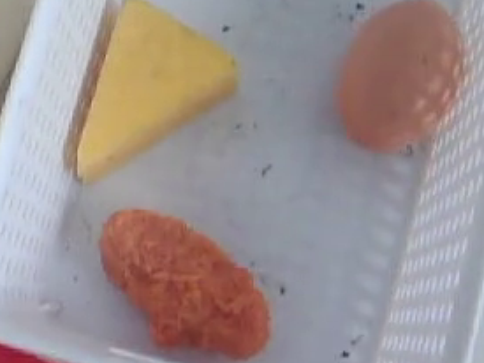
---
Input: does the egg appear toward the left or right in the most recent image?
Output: right
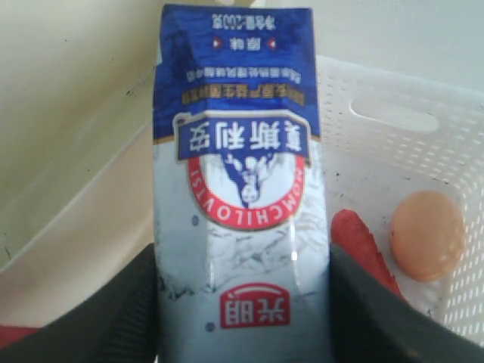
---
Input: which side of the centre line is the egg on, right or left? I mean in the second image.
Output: right
